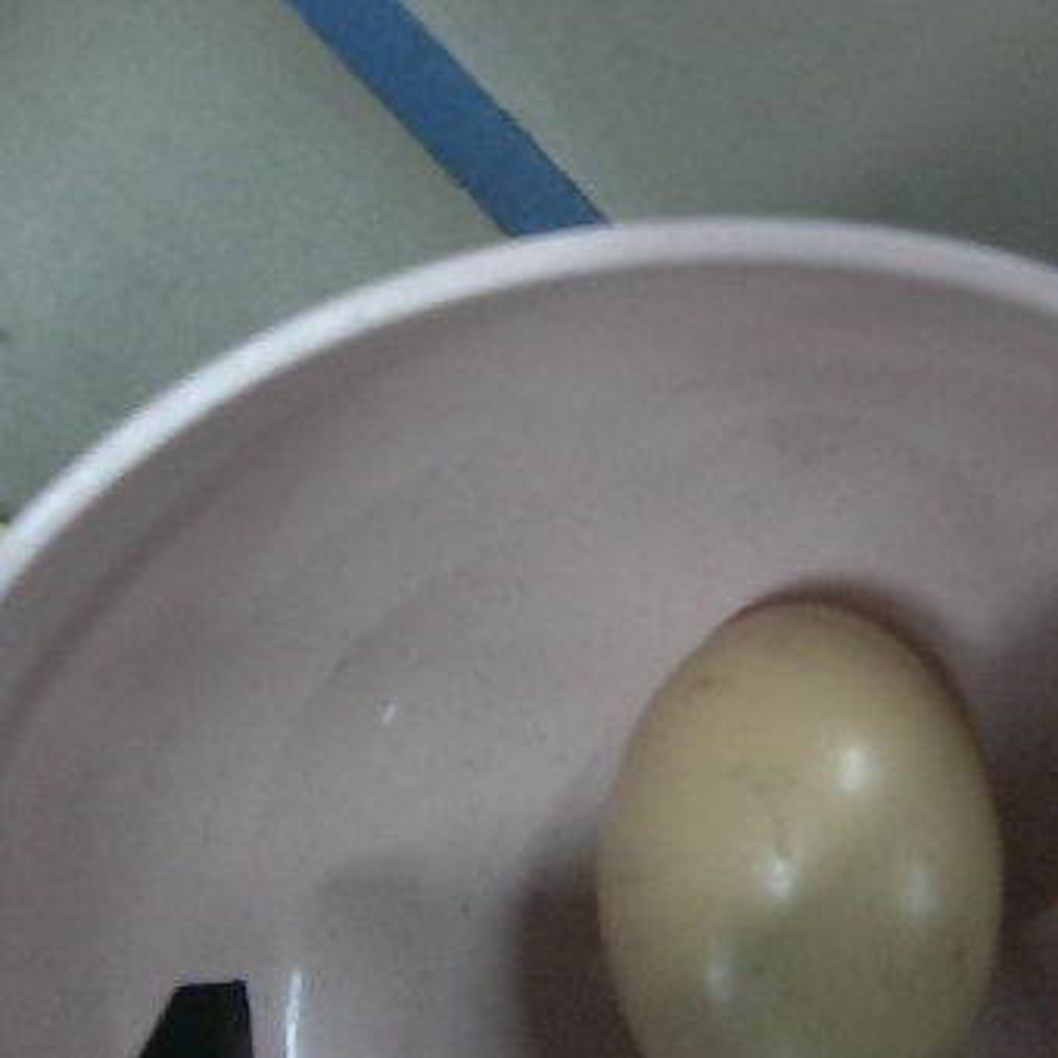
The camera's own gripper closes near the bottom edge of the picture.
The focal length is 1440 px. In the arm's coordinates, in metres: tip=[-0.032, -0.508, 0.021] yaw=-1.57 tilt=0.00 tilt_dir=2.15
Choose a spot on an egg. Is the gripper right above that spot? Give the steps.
Egg: at (798, 879)
Going straight down, the gripper lands at: (667, 1019)
Error right in the image ~ 0.011 m
Error up in the image ~ 0.023 m
Image right, in the arm's axes = (cos(yaw), sin(yaw)) = (cos(-1.57), sin(-1.57)) = (0.001, -1.000)
Image up, in the arm's axes = (-sin(yaw), cos(yaw)) = (1.000, 0.001)
Move = error right * image right + error up * image up = 0.011 * (0.001, -1.000) + 0.023 * (1.000, 0.001) = (0.023, -0.011) m
New position = tip + move = (-0.032, -0.508) + (0.023, -0.011) = (-0.009, -0.519) m
Length of the move = sqrt(0.023**2 + (-0.011)**2) = 0.025 m
Lined up (within 0.02 m)? 0.025 >= 0.02, so no
